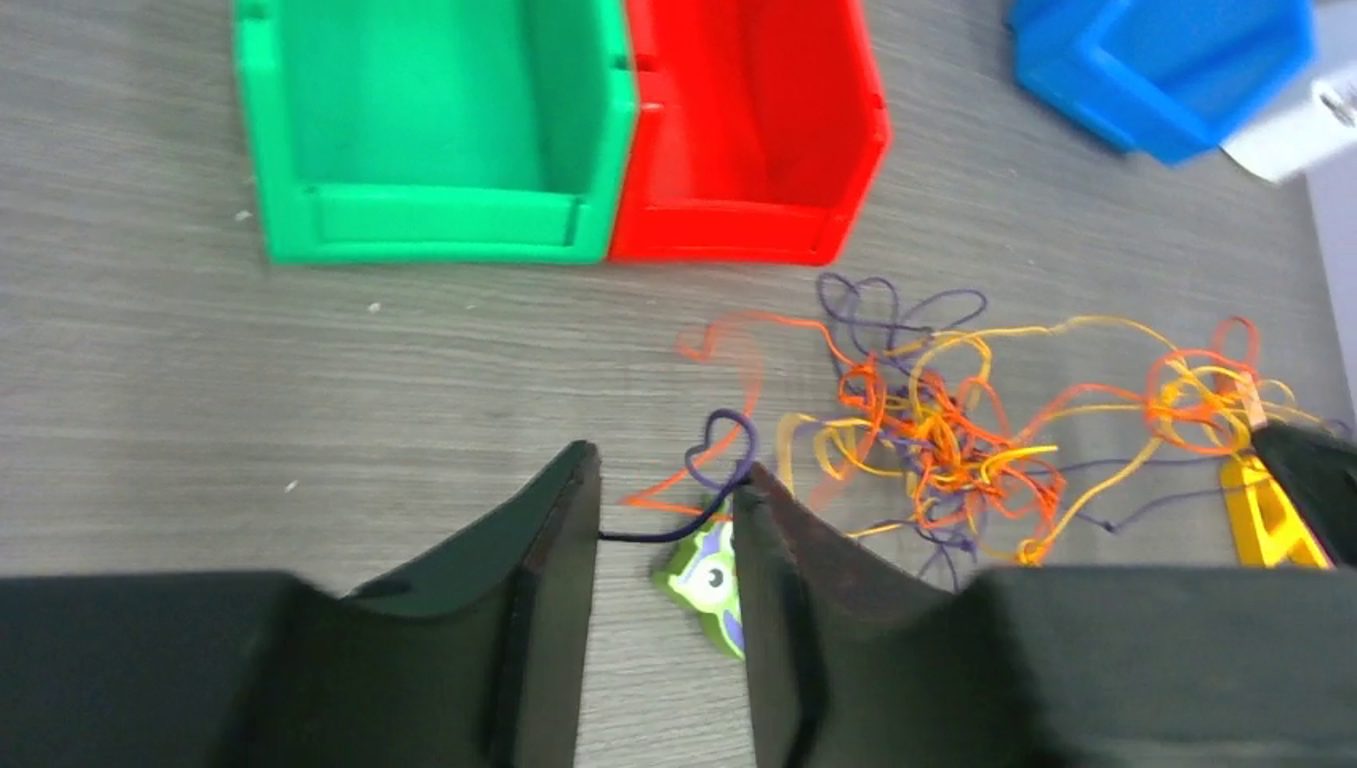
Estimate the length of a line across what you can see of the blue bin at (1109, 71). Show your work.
Real span ≈ 16.6 cm
Opposite edges: (1020, 82), (1285, 82)
Span in pixels = 1285 − 1020 = 265 px
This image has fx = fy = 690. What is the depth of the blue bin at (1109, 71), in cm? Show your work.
Depth = focal length × real span / span in pixels = 690 × 16.6 / 265 = 43.2 cm
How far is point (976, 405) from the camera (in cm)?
40.5
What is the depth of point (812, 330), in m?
0.362
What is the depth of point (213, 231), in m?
0.249
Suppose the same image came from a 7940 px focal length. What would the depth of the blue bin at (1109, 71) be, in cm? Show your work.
Depth = focal length × real span / span in pixels = 7940 × 16.6 / 265 = 497.4 cm
